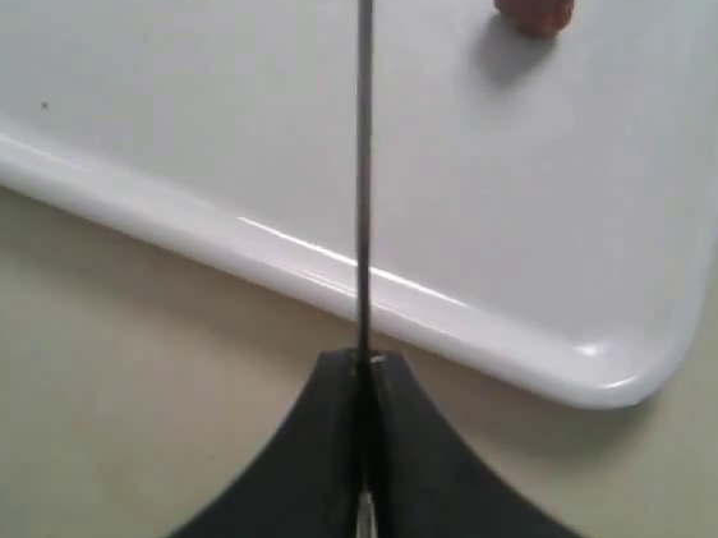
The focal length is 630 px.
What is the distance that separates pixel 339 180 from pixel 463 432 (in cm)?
8.1

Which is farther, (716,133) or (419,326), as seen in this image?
(716,133)

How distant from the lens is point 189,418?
174 mm

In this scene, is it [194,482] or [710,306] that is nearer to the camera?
[194,482]

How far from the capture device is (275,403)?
6.97 inches

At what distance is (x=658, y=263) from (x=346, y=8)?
0.127m

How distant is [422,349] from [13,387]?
0.365 ft

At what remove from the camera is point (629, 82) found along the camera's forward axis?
0.675 feet

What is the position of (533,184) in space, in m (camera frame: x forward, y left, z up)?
(0.196, -0.054, 0.026)

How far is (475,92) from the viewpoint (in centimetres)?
19.9

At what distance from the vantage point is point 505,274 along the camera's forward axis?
190 mm

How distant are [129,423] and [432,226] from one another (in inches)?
3.98

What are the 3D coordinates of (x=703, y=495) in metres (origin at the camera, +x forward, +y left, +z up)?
(0.186, -0.098, -0.064)

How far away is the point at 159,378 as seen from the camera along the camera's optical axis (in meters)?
0.175

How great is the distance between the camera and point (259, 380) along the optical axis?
0.583 ft

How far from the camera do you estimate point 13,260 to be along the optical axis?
0.177m

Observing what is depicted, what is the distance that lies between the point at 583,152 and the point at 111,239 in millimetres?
146

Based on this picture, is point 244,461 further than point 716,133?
No

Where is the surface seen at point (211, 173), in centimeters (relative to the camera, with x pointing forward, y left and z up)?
(18.6, 4.4, 2.9)

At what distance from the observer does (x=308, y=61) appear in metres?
0.195

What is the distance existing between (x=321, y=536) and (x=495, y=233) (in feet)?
0.461
